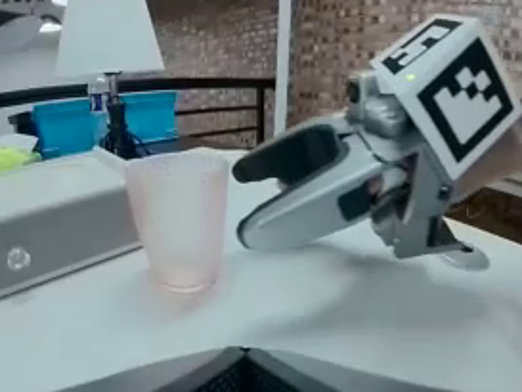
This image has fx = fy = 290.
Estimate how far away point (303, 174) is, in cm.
25.1
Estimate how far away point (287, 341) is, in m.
0.182
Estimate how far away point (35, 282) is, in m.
0.218
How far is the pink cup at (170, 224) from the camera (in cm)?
21.1
